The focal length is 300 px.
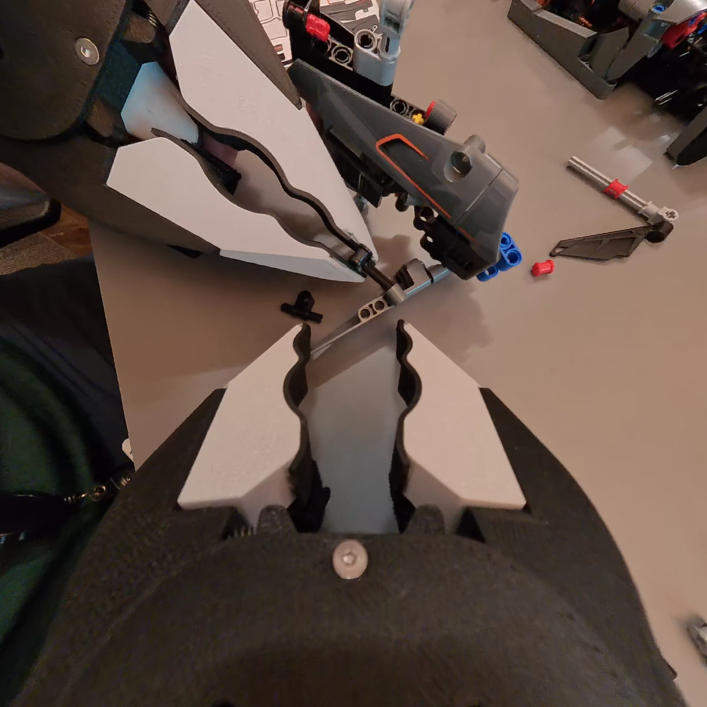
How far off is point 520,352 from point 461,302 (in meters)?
0.039

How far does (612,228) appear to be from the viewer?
16.4 centimetres

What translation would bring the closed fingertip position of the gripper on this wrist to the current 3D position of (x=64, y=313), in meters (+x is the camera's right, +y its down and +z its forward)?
(-0.235, -0.017, 0.088)

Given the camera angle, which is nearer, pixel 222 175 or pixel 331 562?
pixel 331 562

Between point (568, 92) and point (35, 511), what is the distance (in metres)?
0.388

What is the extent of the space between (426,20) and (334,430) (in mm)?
306

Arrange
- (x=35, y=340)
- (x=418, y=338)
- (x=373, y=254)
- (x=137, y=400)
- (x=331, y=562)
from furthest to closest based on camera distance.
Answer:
1. (x=35, y=340)
2. (x=137, y=400)
3. (x=373, y=254)
4. (x=418, y=338)
5. (x=331, y=562)

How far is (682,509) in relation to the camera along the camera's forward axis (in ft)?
0.414

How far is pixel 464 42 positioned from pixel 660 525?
31.4 cm

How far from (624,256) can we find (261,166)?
222 millimetres

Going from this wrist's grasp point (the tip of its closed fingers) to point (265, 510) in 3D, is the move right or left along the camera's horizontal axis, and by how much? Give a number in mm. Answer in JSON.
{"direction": "left", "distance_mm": 18}

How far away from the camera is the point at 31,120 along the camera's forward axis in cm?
9.1

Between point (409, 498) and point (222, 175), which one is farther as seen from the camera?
point (222, 175)

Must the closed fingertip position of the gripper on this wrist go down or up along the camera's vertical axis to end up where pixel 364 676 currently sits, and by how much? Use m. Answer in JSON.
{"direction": "down", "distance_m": 0.056}

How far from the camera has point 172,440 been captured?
7.4 cm

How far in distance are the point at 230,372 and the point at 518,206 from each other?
19.1 cm

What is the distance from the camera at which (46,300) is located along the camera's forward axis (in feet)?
0.802

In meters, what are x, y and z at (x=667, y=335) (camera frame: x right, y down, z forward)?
(0.155, -0.009, 0.147)

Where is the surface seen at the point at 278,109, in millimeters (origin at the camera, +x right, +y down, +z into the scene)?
(-27, -87, 106)

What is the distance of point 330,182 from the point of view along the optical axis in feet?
0.392

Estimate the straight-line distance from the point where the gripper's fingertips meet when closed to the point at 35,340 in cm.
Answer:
25.5

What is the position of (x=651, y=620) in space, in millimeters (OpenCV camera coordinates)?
(118, 105, 117)

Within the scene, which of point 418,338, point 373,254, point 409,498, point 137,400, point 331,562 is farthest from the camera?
point 137,400

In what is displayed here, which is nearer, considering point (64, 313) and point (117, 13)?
point (117, 13)

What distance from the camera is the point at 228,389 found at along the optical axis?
0.091 meters

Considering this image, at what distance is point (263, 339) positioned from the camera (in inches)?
6.52

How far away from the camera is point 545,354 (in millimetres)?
149
